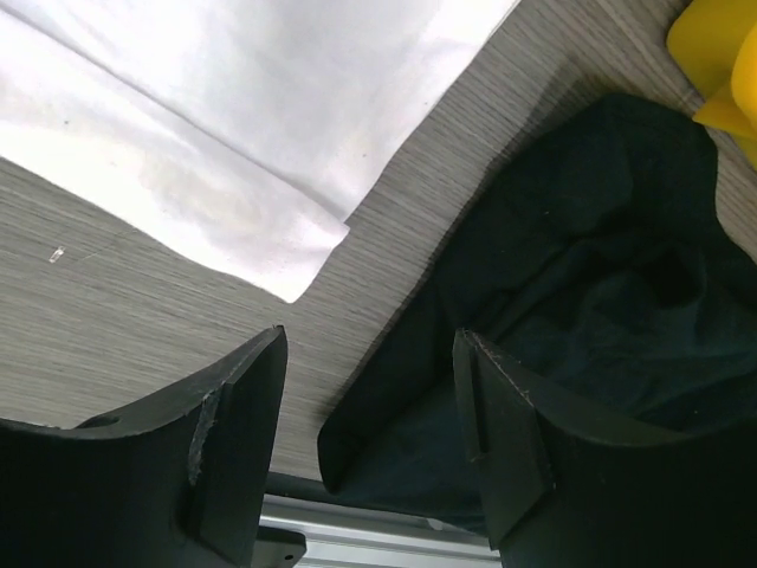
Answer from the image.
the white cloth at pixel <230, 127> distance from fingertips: 0.093 metres
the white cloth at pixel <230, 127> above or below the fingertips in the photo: above
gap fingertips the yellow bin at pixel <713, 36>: 0.163 metres
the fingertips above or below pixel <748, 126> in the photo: below
